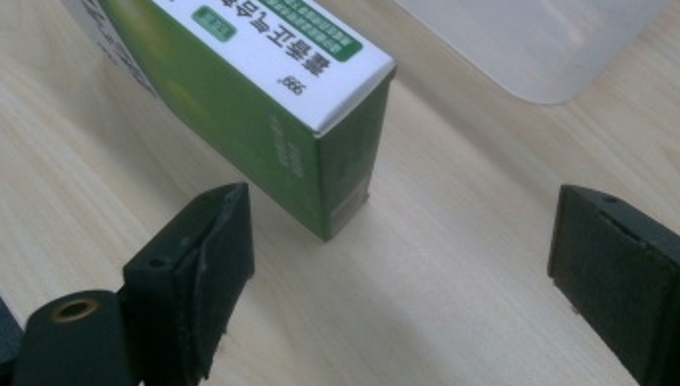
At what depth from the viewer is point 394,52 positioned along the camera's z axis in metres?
0.217

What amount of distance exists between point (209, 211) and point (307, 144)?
0.027 meters

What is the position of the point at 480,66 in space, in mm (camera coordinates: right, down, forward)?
(71, -64, 215)

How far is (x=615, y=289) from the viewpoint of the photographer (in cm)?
7.7

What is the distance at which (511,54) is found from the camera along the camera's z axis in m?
0.218

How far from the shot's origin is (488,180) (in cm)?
19.2

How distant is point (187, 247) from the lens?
0.072 meters

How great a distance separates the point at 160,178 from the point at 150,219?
0.73 inches

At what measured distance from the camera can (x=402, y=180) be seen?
7.51 inches

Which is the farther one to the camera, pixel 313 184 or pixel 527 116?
pixel 527 116

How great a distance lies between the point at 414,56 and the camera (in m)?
0.216

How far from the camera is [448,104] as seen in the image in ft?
0.675

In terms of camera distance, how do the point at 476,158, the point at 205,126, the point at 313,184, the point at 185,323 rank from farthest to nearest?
1. the point at 476,158
2. the point at 205,126
3. the point at 313,184
4. the point at 185,323

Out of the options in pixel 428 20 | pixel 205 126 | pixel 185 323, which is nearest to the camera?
pixel 185 323

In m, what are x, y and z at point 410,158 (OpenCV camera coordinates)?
(0.032, -0.016, 0.195)

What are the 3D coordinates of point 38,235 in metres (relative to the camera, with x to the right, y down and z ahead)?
(-0.120, 0.017, 0.177)

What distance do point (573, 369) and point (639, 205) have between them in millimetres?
81

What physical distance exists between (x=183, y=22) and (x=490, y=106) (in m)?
0.152

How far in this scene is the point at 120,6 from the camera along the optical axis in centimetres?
12.3

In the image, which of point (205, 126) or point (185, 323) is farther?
point (205, 126)

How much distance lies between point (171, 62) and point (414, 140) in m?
0.110

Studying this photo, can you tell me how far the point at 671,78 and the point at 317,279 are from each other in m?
0.211

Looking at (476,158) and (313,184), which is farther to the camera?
(476,158)
